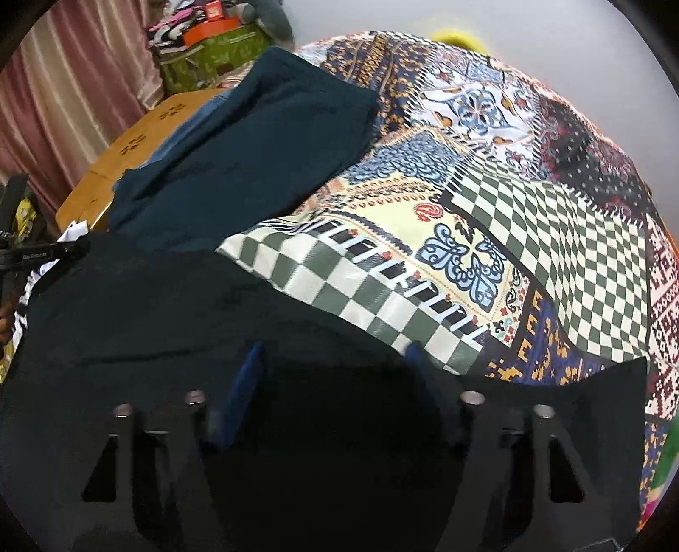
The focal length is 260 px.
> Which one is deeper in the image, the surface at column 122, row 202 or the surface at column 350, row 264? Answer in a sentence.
That would be the surface at column 122, row 202.
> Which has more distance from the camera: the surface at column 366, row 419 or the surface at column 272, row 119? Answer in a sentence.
The surface at column 272, row 119 is deeper.
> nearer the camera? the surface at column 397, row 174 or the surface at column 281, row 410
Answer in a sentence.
I'd say the surface at column 281, row 410.
